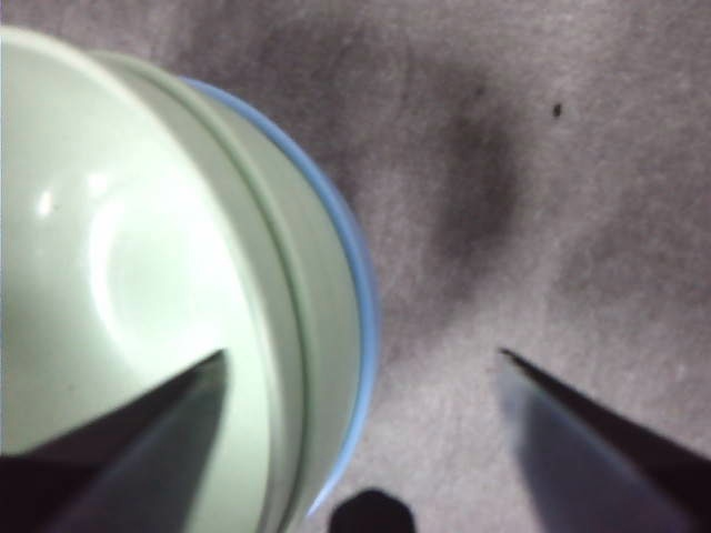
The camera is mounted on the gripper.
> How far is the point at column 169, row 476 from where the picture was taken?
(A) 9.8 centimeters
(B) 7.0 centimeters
A
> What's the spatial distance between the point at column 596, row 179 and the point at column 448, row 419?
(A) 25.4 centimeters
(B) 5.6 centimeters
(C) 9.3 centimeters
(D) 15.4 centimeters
C
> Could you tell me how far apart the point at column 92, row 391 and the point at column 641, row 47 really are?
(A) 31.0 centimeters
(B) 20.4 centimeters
B
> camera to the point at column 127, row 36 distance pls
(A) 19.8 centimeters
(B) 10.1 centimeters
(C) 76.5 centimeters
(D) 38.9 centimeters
A
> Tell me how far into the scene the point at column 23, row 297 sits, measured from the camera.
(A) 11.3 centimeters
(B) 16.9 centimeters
B
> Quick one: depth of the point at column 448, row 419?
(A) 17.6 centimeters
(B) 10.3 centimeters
A
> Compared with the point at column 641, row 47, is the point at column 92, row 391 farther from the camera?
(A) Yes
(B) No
A
